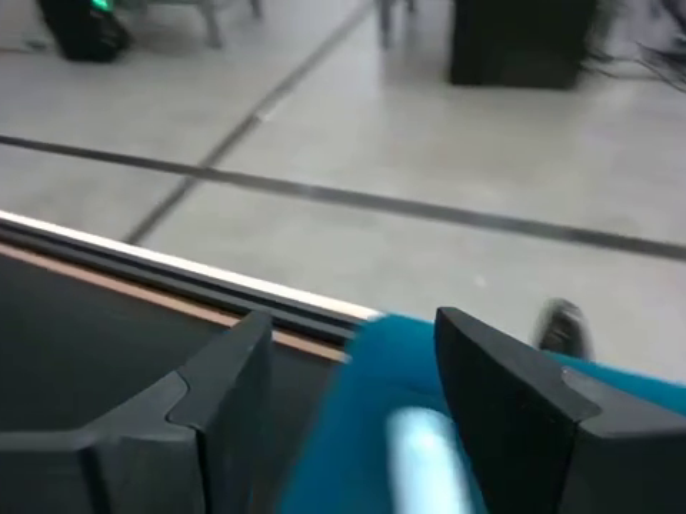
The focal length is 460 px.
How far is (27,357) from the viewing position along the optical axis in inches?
13.72

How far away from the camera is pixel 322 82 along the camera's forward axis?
247.1 centimetres

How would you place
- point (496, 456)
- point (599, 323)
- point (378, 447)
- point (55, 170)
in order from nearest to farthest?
1. point (496, 456)
2. point (378, 447)
3. point (599, 323)
4. point (55, 170)

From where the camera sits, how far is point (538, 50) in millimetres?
2129

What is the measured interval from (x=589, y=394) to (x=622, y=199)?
6.104 feet

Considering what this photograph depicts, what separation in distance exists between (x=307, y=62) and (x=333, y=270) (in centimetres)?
163.9

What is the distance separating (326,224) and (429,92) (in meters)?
1.04

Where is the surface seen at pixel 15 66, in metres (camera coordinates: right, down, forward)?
(-2.285, -1.330, 3.079)

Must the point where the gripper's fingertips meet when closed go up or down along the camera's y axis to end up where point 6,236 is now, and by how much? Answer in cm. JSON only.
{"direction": "up", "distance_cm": 3.8}

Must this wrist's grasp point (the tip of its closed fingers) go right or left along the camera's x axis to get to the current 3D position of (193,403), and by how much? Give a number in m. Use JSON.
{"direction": "left", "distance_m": 0.026}

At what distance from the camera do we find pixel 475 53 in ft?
7.12

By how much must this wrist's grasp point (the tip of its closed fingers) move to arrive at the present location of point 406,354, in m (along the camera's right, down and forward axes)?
(0.032, 0.040, 0.165)

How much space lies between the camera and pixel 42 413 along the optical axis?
0.31 meters

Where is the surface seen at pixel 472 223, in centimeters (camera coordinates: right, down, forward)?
(44.3, -11.7, 162.7)

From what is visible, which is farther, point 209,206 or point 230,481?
point 209,206

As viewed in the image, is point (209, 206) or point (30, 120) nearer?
point (209, 206)

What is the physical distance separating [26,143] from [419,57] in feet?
7.06

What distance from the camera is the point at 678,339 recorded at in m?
1.25

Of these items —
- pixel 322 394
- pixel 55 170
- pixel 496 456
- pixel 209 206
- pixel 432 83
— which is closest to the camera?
pixel 496 456

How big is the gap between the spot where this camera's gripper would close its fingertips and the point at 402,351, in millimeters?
172

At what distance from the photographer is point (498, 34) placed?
2.10 metres

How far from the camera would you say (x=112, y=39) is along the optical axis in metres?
2.92

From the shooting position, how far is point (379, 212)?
171.2 centimetres

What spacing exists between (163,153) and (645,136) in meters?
2.06

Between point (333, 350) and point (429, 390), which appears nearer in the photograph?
point (429, 390)

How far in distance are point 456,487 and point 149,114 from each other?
2.58m

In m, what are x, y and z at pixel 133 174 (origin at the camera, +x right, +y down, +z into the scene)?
(-0.926, -0.364, 2.001)
